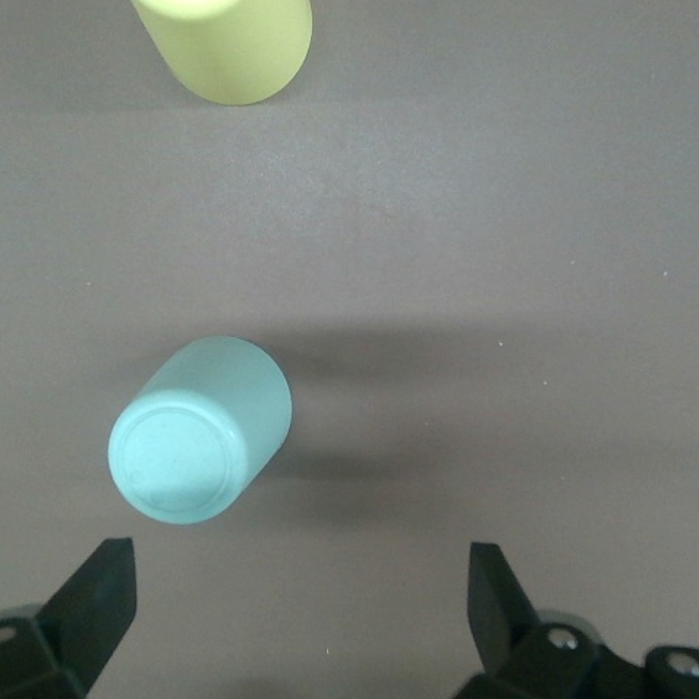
- Counting pixel rows from the top of the image, which of the yellow cup at pixel (232, 47) or the light blue cup at pixel (210, 419) has the lower row index?
= the yellow cup
- Stitching this image onto the right end of a panorama, would the yellow cup at pixel (232, 47) sit nearer the stitch line than the far edge?
= yes
